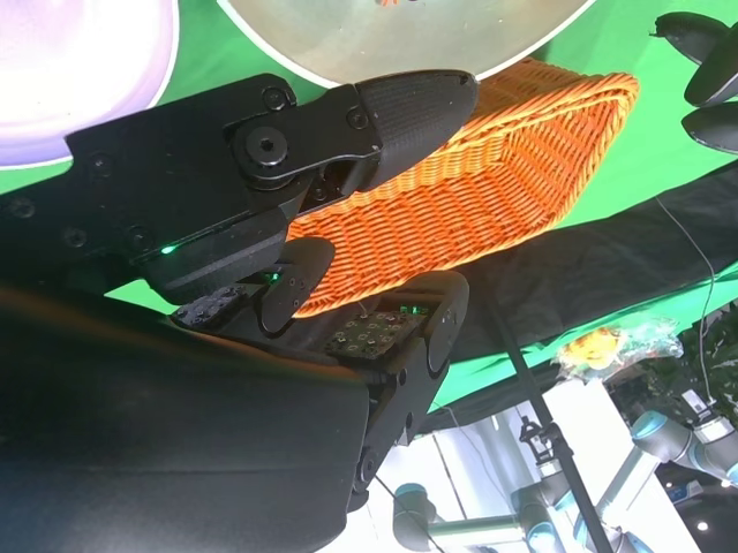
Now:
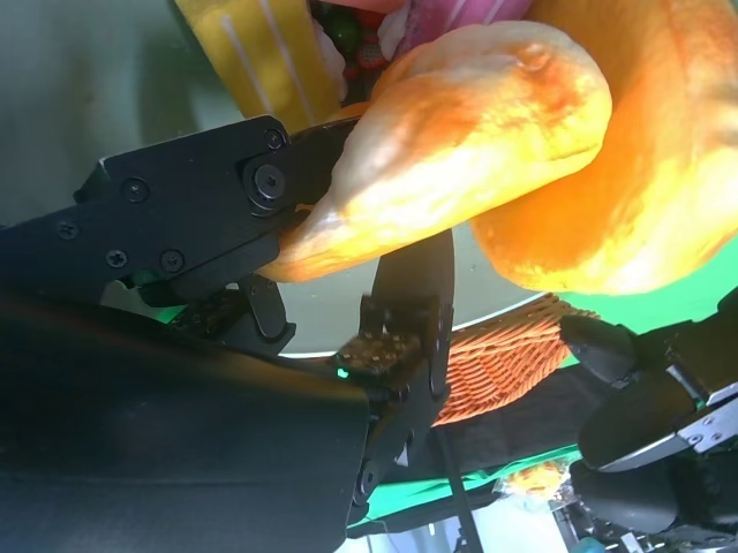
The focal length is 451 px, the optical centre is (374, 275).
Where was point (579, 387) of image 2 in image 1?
[626, 253]
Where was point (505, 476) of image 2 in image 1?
[562, 346]
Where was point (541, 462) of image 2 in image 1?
[596, 328]
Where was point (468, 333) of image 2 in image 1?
[510, 106]
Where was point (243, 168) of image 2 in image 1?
on the gripper
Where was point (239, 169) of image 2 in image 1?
on the gripper
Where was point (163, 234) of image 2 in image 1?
on the gripper
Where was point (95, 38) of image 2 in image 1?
out of view
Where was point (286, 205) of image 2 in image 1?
on the gripper
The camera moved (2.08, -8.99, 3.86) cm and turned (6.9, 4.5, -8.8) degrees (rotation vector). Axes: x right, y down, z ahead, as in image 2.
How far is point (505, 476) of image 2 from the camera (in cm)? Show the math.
Same point in image 1: (562, 346)
Lens distortion: small
With the camera's turn undone = (562, 346) rotated by (-6.9, -4.5, 8.8) degrees = (510, 426)
Shift in y = 426 - 476 = -50 px
Pixels from centre = 426 - 275 = 151 px
Depth = (focal length * move down - pixels from centre * move ahead) / shift = (451 * (-8.99) - 151 * 3.86) / (-50) = (-4054.49 - 582.86) / (-50) = -4637.35 / (-50) = 92.7 cm
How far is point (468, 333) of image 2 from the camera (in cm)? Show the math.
Same point in image 1: (510, 106)
Lens distortion: small
With the camera's turn undone = (510, 106) rotated by (-6.9, -4.5, 8.8) degrees = (487, 187)
Shift in y = 187 - 333 = -146 px
Pixels from centre = 187 - 275 = -88 px
Depth = (focal length * move down - pixels from centre * move ahead) / shift = (451 * (-8.99) - (-88) * 3.86) / (-146) = (-4054.49 - (-339.68)) / (-146) = -3714.81 / (-146) = 25.4 cm
